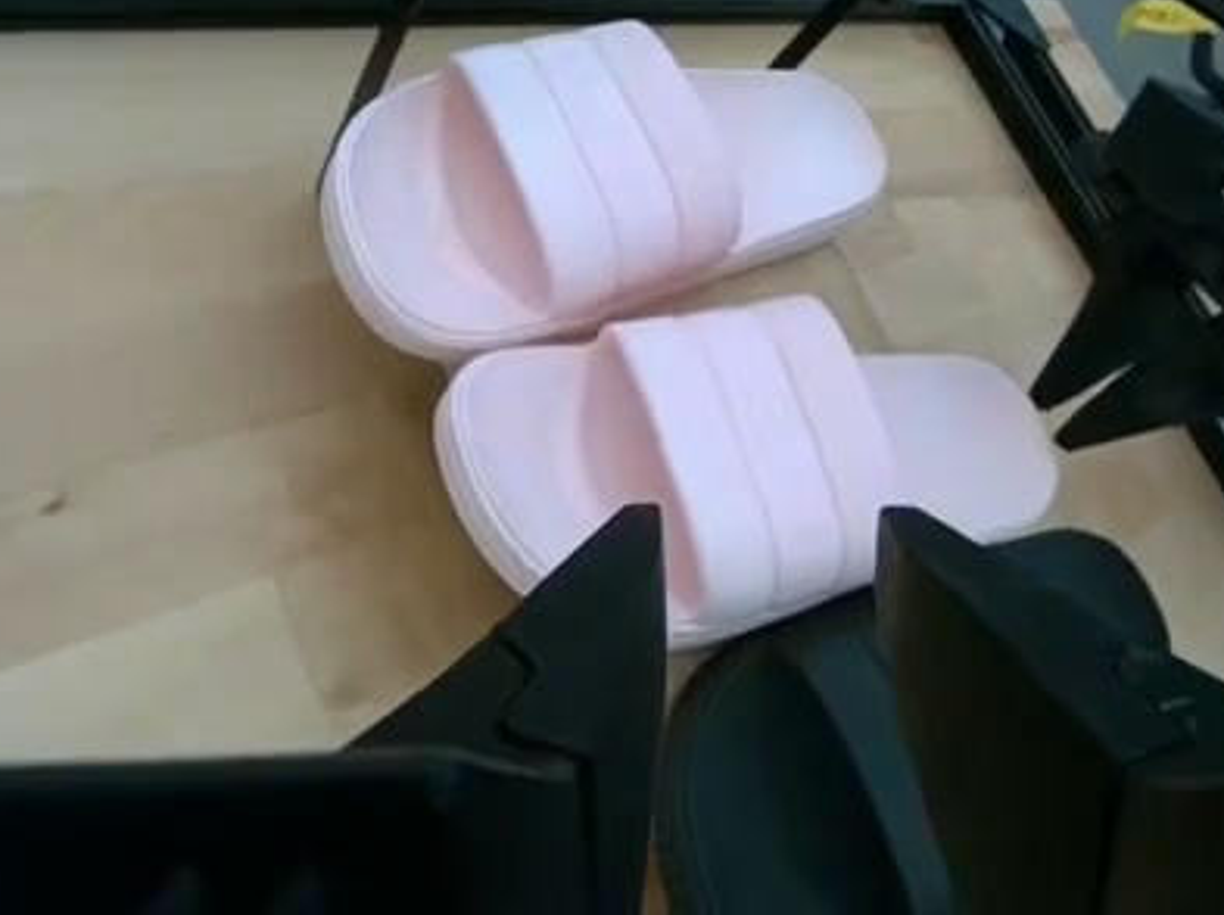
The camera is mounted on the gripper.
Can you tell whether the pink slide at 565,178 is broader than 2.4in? Yes.
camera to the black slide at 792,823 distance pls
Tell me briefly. Around 11.1in.
